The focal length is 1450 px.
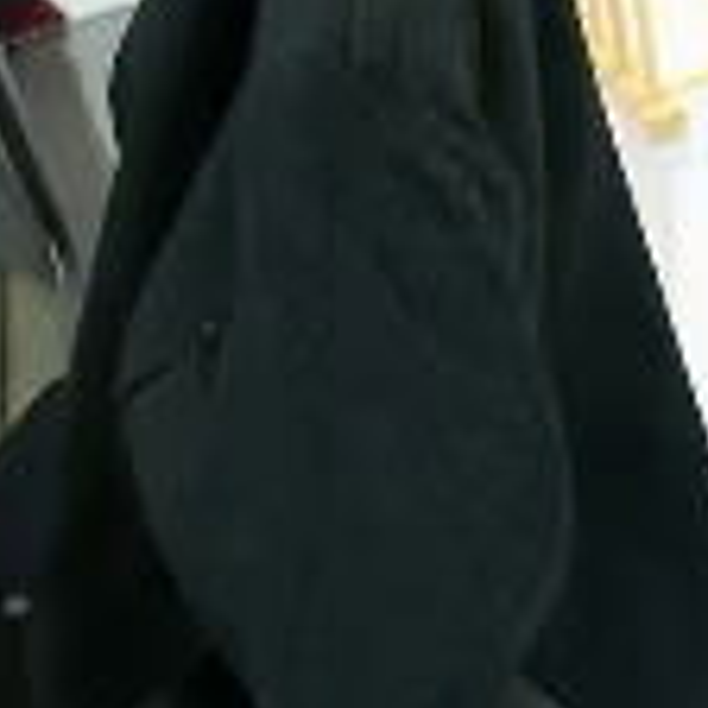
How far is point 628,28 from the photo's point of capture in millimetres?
848

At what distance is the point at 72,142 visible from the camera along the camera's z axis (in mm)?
911

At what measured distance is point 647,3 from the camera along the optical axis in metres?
0.825

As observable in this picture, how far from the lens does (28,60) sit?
3.417 ft

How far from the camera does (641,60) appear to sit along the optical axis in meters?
0.822

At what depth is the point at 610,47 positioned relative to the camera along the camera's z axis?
2.786 feet

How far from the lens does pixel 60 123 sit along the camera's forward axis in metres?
0.938

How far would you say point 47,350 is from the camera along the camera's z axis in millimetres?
739
